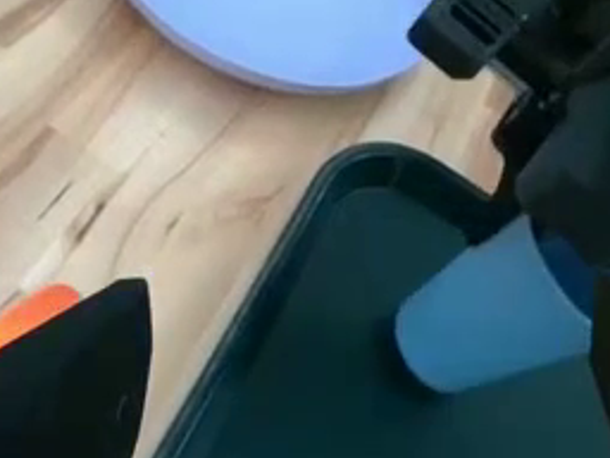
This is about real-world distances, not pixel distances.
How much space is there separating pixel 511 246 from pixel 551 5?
0.36 m

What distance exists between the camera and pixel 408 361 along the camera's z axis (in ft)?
1.40

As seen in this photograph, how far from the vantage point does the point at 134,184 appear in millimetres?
418

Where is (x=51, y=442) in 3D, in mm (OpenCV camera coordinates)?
(-24, 20, 75)

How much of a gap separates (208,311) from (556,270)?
0.17 m

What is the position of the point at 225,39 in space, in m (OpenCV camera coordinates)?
(-0.051, -0.120, 0.482)

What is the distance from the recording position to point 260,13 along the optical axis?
508mm

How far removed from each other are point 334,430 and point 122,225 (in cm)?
15.1

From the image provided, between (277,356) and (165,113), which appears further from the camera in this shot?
(165,113)

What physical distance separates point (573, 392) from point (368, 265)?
146 mm

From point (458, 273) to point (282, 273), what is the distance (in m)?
0.09

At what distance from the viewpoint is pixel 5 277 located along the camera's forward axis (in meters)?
0.37

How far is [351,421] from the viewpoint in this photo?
403 millimetres

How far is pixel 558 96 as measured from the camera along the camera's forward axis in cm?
30.1

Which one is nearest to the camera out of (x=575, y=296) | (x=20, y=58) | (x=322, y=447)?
(x=575, y=296)

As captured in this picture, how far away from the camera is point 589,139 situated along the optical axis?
0.26 meters

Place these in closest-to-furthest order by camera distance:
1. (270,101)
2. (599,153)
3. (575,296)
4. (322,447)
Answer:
(599,153) < (575,296) < (322,447) < (270,101)

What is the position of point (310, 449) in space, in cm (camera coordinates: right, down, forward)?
(0.3, 10.7, 38.6)

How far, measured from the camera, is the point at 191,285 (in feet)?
1.33

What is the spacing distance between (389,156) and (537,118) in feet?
0.56

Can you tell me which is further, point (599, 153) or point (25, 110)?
point (25, 110)

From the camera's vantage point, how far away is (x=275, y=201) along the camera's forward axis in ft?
1.48

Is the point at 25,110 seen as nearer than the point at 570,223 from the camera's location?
No
